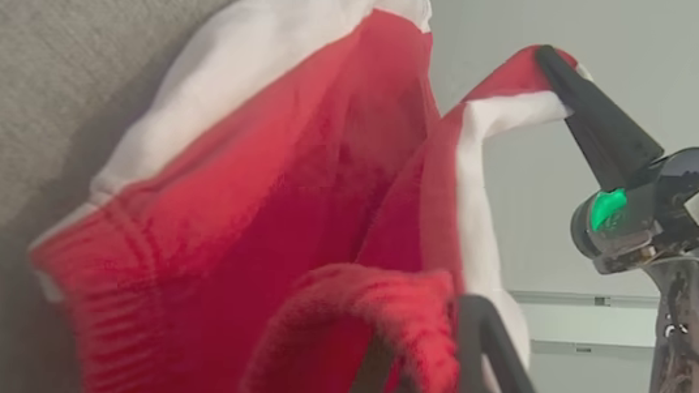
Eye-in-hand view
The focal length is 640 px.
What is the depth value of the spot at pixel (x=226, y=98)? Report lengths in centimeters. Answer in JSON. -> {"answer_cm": 20.2}
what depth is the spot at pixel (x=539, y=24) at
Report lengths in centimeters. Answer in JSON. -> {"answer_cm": 77.4}
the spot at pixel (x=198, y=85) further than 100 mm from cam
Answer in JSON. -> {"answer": true}
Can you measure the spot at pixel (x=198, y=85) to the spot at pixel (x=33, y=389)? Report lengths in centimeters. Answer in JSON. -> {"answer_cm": 9.1}
